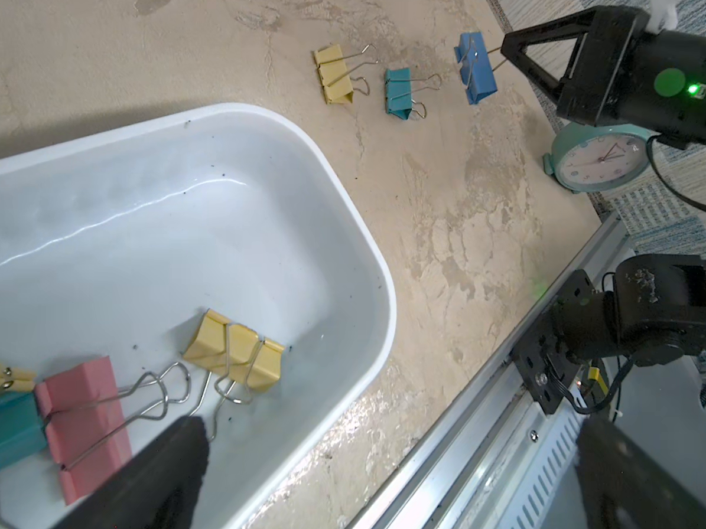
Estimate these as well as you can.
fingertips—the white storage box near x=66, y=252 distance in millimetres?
~203 mm
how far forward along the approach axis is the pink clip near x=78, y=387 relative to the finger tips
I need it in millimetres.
~65 mm
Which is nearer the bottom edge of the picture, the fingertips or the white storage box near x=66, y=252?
the fingertips
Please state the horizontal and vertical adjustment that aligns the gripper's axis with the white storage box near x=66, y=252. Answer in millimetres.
left: 169 mm, then down: 22 mm
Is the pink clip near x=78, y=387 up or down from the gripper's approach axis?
down
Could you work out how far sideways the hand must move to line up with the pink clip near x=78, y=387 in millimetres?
left: 144 mm
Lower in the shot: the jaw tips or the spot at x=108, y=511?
the spot at x=108, y=511
